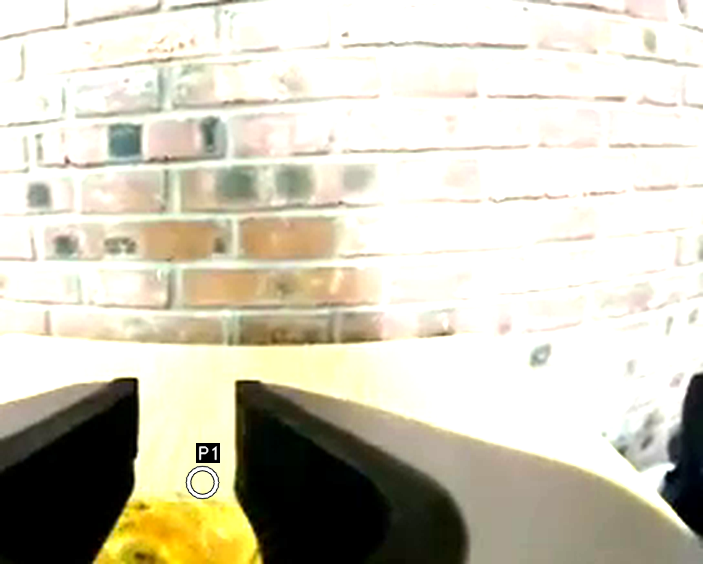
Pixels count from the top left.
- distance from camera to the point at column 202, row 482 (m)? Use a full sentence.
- Relative to the camera, the point at column 202, row 482 sits at a depth of 0.255 meters.
